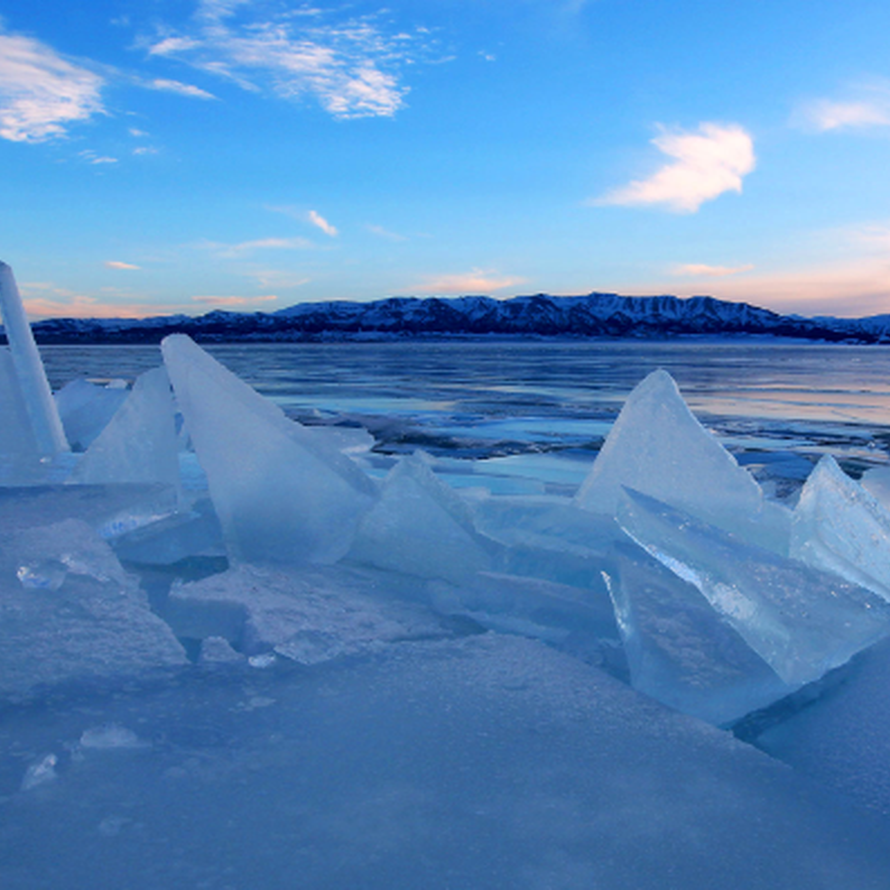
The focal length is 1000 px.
> Give me the range from the camera to the ice shard at pixel (761, 590). Tell me briefly.
Around 1.60 m.
